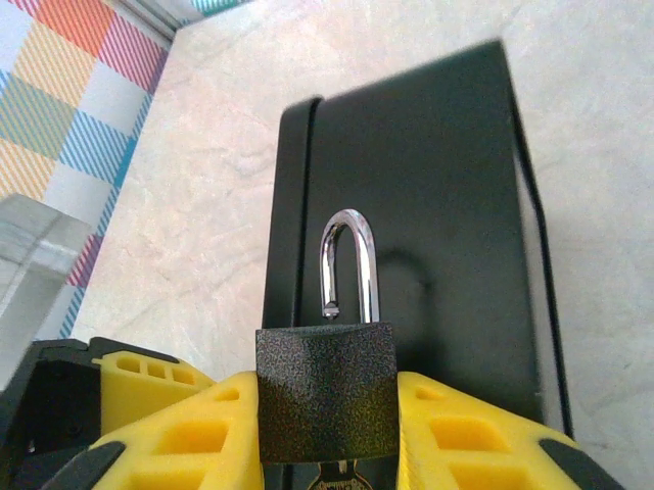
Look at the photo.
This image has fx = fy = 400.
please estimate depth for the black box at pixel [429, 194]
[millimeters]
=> 122 millimeters
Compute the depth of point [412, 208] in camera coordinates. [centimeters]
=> 12.4 centimeters
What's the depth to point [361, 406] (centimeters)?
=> 8.2 centimeters
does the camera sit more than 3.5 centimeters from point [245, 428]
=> yes
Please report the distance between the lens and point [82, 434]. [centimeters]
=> 15.6 centimeters
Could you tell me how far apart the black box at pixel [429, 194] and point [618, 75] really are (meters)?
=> 0.238 meters
